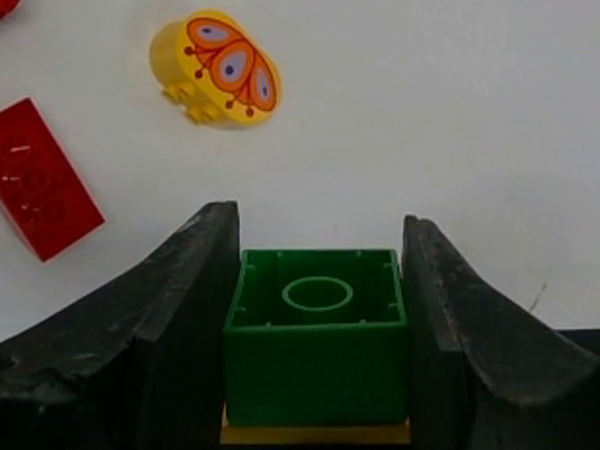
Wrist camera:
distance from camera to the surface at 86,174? Around 36.3 cm.
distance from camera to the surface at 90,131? Around 36.3 cm.
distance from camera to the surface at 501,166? Around 51.8 cm.
